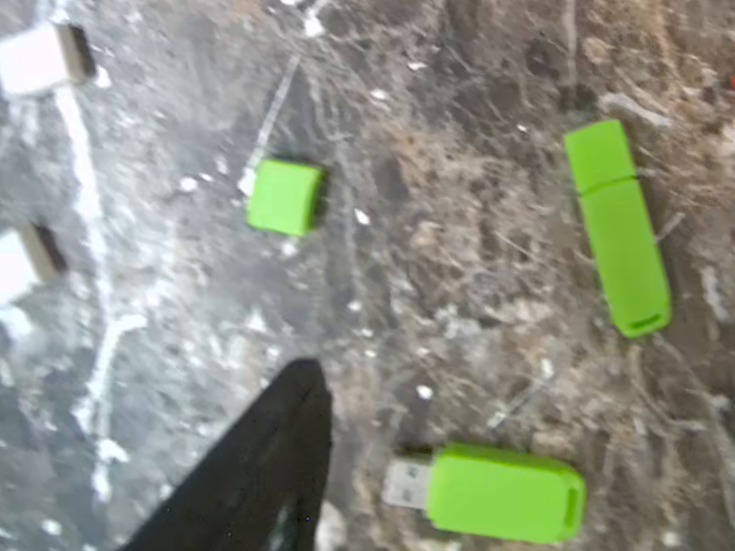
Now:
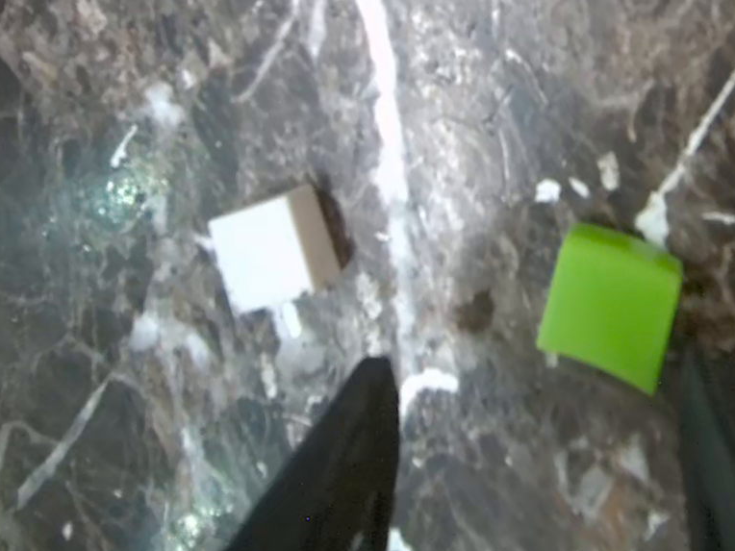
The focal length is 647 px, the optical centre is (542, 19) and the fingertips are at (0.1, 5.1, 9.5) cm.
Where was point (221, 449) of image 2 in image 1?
out of view
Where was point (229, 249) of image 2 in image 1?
out of view
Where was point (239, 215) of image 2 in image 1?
out of view
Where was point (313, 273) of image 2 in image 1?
[38, 274]
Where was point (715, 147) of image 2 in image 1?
[274, 137]
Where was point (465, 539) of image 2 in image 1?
[161, 422]
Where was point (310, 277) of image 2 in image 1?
[36, 276]
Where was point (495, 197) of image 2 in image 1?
[158, 197]
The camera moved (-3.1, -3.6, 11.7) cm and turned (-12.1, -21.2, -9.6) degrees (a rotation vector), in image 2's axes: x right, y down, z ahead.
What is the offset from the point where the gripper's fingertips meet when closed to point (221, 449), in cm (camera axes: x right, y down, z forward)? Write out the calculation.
Same point in image 1: out of view, so can't triangulate
Estimated depth: about 12.7 cm
Right of the camera: about -6.3 cm
Down from the camera: about 7.9 cm
Offset = (right, down, depth) - fingertips = (-6.3, 7.9, 12.7) - (0.1, 5.1, 9.5) = (-6.4, 2.8, 3.2) cm
Would the fingertips close on that exact spot? no
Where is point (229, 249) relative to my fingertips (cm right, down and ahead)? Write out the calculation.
Same point in image 1: out of view, so can't triangulate
Estimated depth: about 11.2 cm
Right of the camera: about -5.4 cm
Down from the camera: about 3.7 cm
Offset = (right, down, depth) - fingertips = (-5.4, 3.7, 11.2) - (0.1, 5.1, 9.5) = (-5.5, -1.4, 1.7) cm
Would the fingertips close on that exact spot? no
